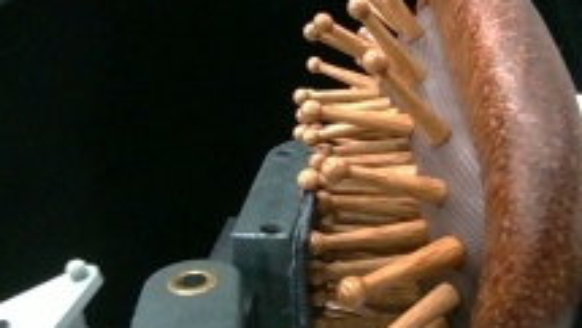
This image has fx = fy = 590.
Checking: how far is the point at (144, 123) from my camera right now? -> ~48.6 in
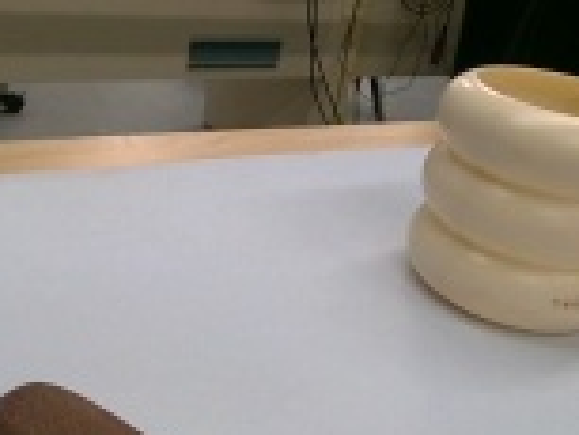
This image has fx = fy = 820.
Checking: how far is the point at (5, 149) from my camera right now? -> ~20.0 in
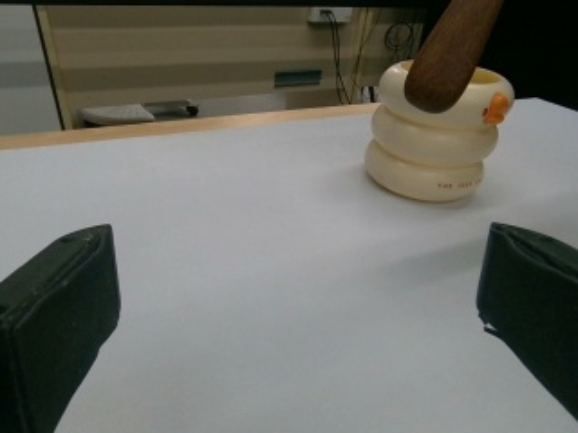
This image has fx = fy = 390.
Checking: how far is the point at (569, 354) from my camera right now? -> ~2.9 in
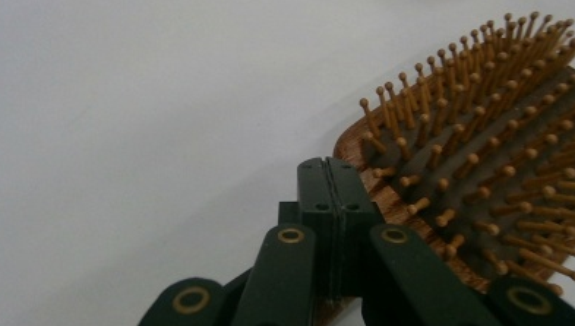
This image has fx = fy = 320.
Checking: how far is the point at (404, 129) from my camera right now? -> ~4.7 in
